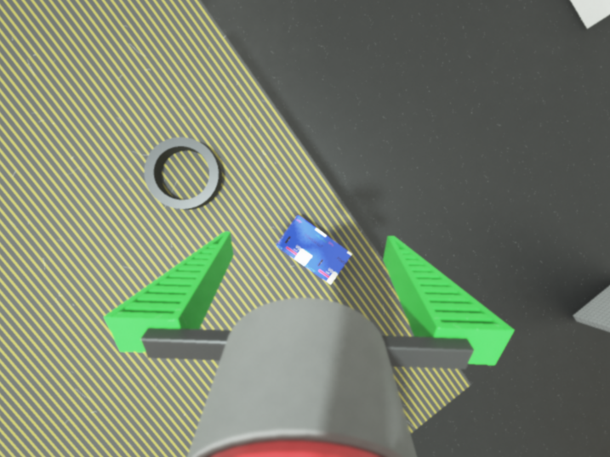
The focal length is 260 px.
I need to know: is point (168, 160) nearer the camera than point (364, 138) is? Return a boolean.
true

Identify the one closer to the camera: point (16, 139) or point (457, 44).
point (16, 139)

Which of point (405, 391) and the box @ (313, 249) is the camera farther from?
point (405, 391)

Please tell me the depth of point (551, 268) as seen from the camera. Roughly is fine. Say it as you would aloud.
one thousand one hundred thirty-nine millimetres

